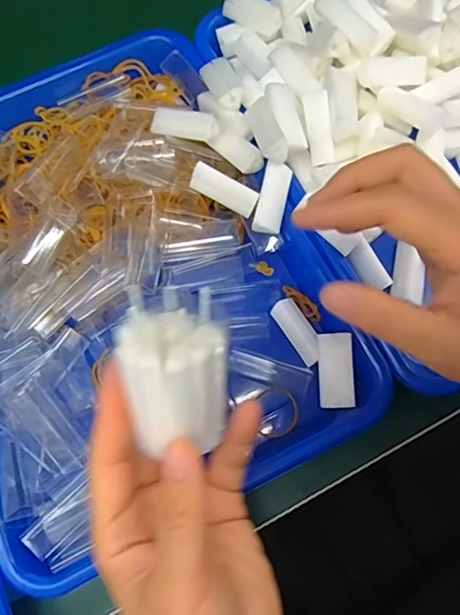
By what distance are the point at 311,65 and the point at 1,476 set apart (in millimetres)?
332

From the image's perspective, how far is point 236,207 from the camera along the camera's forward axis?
0.32 m

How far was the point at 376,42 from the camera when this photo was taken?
31.9 cm

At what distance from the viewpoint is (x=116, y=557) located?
201mm

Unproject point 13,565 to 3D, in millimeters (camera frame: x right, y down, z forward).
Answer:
(-119, 142, 263)

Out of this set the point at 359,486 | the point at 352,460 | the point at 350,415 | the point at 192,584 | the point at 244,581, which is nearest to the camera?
the point at 192,584

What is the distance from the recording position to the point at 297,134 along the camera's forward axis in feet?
1.02

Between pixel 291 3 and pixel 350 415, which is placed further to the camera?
pixel 291 3

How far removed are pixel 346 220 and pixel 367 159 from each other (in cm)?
3.4

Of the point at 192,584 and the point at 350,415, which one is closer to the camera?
the point at 192,584

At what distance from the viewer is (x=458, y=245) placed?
0.19 meters

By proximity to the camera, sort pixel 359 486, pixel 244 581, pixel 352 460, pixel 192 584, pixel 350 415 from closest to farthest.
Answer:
pixel 192 584 → pixel 244 581 → pixel 350 415 → pixel 352 460 → pixel 359 486

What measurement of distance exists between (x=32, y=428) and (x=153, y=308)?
10.6cm

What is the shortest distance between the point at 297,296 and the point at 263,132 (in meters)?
0.11

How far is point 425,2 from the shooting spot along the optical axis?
0.32 metres

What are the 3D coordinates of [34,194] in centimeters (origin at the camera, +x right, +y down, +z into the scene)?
(-13.2, -7.6, 32.3)

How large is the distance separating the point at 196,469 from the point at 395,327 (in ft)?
0.34

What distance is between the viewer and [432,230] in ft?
0.65

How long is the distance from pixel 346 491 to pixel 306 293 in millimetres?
159

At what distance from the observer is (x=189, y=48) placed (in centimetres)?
36.3

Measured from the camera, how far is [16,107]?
0.39 m

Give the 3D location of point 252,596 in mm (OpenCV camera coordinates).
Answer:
(10, 128, 210)

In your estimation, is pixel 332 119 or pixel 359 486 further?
pixel 359 486
